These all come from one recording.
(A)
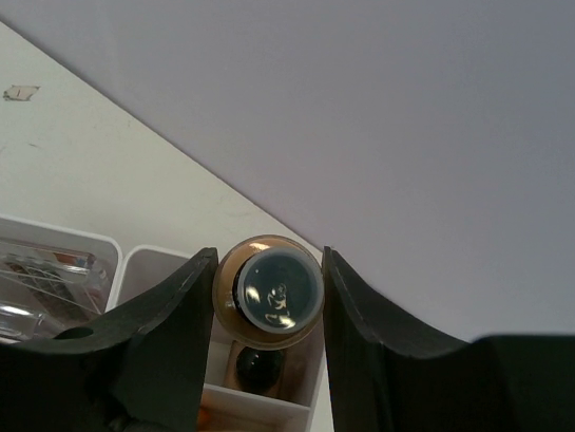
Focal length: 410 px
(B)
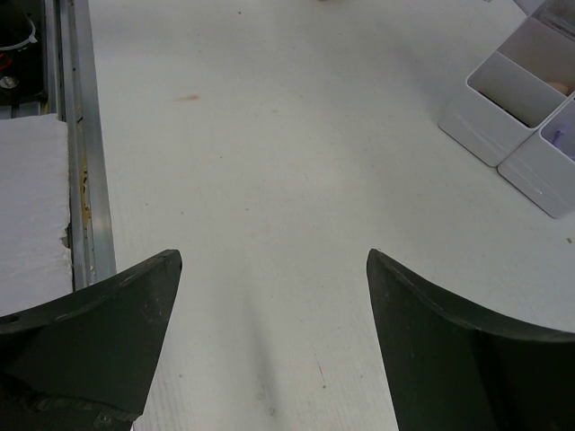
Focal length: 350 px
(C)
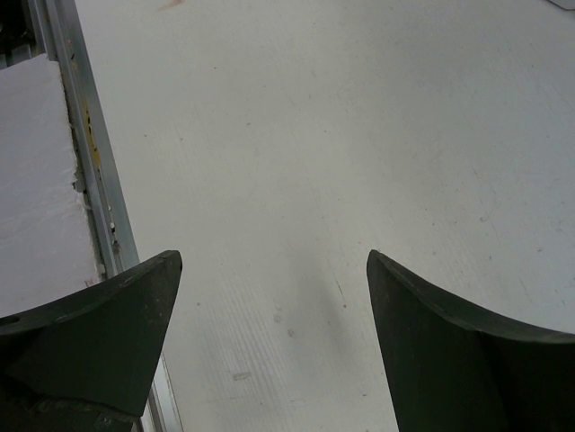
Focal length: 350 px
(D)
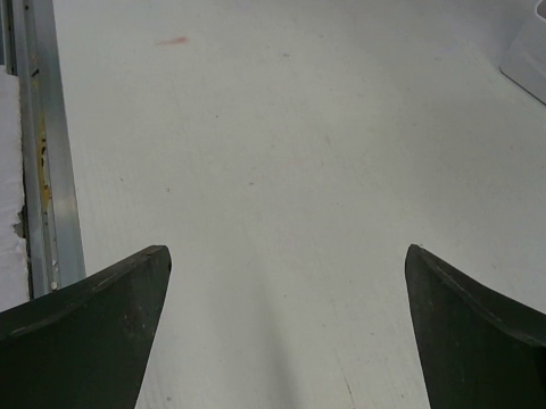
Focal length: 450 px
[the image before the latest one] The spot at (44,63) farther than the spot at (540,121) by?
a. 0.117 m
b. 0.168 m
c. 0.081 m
c.
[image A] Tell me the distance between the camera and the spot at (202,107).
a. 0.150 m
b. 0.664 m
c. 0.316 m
c.
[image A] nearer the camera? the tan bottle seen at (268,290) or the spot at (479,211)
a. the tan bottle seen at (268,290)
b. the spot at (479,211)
a.
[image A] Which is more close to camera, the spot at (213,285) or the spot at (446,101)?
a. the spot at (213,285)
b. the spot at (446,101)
a.
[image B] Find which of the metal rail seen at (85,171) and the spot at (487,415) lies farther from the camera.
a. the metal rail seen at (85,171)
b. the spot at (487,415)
a.
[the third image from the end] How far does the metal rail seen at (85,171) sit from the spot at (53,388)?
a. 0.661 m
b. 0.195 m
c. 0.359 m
c.
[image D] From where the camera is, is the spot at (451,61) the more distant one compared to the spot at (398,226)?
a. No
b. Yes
b.
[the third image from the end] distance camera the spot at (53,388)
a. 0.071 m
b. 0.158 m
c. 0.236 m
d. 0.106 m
a.
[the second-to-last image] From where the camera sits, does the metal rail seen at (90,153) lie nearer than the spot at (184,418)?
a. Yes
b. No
b.
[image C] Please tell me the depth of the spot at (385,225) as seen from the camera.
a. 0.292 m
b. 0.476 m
a.
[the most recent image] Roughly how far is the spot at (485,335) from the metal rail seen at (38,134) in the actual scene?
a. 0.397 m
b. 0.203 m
a.
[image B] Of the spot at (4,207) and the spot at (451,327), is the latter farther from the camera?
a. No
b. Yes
a.
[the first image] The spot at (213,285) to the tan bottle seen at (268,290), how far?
0.015 m
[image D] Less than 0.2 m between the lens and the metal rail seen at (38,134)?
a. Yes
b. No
b.
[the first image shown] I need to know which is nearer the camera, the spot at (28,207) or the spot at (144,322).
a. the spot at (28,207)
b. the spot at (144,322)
b.
